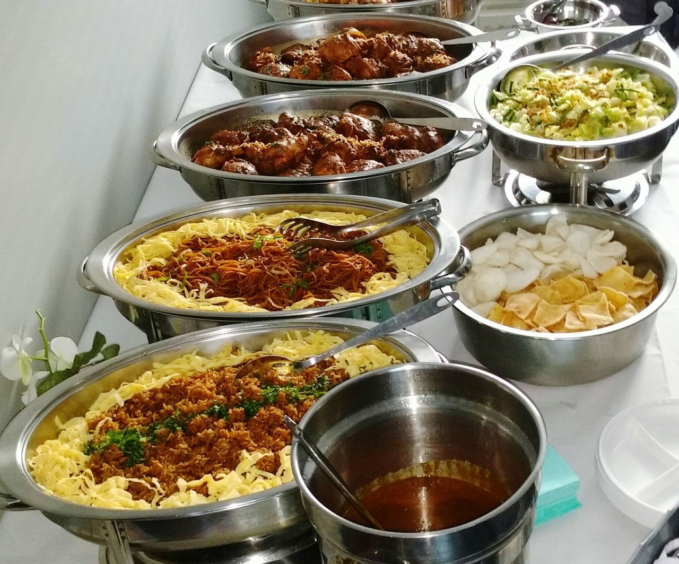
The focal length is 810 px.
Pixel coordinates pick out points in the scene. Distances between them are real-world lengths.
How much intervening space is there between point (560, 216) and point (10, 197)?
1.02m

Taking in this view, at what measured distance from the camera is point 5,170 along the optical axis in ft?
4.56

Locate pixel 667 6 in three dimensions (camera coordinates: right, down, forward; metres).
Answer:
(0.90, -0.76, 2.23)

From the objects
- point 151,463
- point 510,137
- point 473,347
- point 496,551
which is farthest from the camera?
point 510,137

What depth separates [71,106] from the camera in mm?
1708

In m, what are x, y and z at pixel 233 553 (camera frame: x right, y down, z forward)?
(-0.13, 0.34, 1.03)

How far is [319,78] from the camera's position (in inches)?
92.4

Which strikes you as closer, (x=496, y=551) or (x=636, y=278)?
(x=496, y=551)

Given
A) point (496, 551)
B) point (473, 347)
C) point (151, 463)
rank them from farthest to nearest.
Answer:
1. point (473, 347)
2. point (151, 463)
3. point (496, 551)

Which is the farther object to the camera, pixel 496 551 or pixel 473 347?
pixel 473 347

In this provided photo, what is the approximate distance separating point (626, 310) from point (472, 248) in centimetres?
33

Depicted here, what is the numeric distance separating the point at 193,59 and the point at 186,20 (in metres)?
0.16

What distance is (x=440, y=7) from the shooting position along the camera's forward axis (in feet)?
8.93

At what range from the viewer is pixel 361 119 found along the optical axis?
2035 mm

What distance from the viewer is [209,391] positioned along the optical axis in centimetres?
120

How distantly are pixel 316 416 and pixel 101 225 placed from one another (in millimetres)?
1126

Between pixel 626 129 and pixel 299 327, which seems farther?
pixel 626 129

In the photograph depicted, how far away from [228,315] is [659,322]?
2.69ft

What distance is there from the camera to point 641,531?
112cm

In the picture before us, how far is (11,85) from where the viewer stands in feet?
4.68

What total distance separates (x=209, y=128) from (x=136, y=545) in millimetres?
1349

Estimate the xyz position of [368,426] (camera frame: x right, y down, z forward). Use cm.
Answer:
(3, 17, 97)

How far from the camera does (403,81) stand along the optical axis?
7.06 feet
